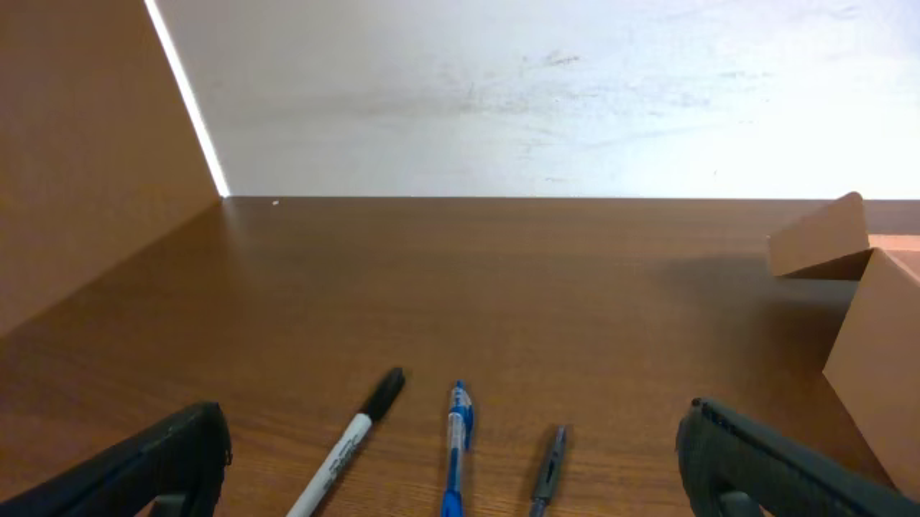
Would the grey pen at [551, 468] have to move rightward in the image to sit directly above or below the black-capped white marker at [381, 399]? no
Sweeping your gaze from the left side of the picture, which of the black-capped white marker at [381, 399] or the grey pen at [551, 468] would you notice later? the grey pen
